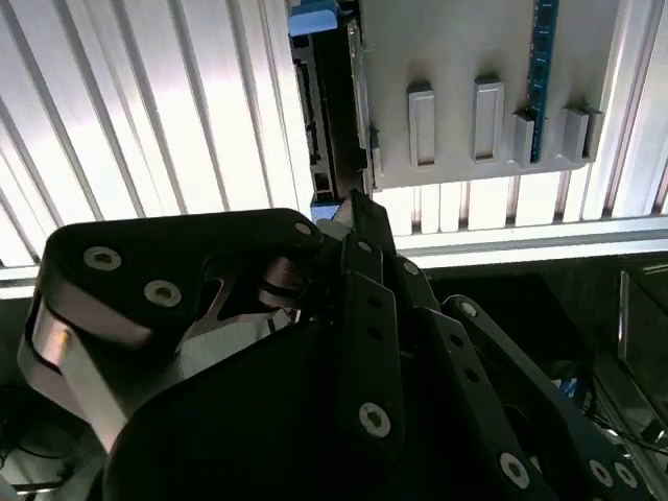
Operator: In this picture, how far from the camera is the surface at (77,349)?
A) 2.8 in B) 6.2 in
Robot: A) 2.8 in
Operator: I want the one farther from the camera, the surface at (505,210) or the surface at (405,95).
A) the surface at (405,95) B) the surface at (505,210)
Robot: B) the surface at (505,210)
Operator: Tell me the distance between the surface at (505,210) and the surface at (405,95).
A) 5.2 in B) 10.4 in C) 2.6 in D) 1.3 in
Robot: A) 5.2 in
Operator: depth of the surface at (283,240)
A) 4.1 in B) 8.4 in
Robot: A) 4.1 in
